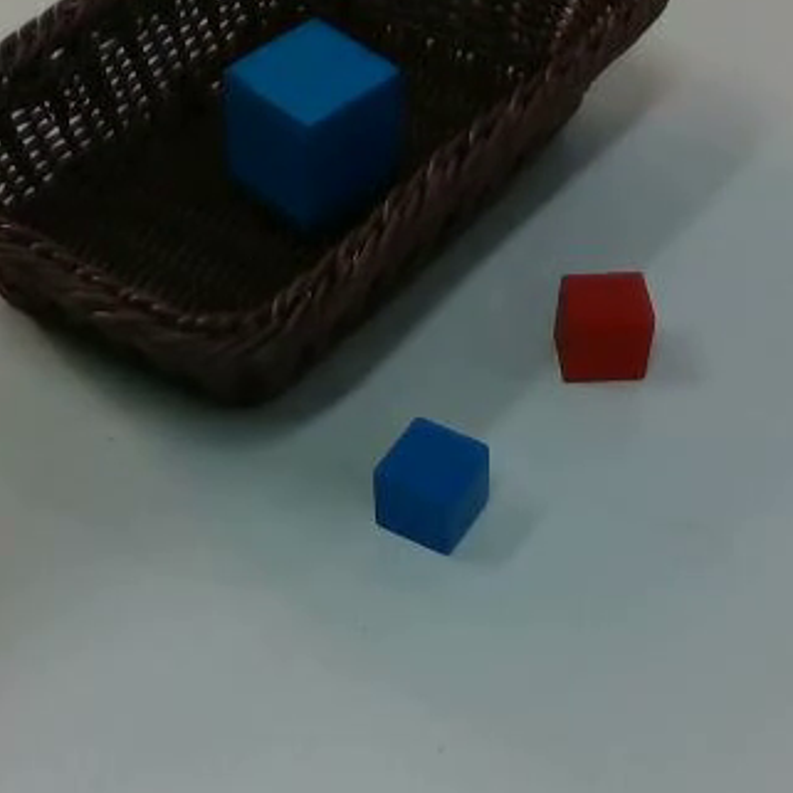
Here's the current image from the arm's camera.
Query: If the red block located at (601, 329) were turned to face the small blue block located at (428, 487), would it be facing to the right or left in the photo?
Result: left
Query: Scanning this photo from top to bottom, which of the small blue block located at (428, 487) or the red block located at (601, 329) do you reach last?
Result: the small blue block
Query: Is this statement true or false: the red block located at (601, 329) is not to the right of the small blue block located at (428, 487)?
Result: false
Query: If the basket located at (107, 302) were pushed directly away from the centre of the photo, which way would it move in the image, left or right?
Result: left
Query: Suppose the picture is drawn on a screen starting at its top row. Which shows up first, the small blue block located at (428, 487) or the red block located at (601, 329)?
Result: the red block
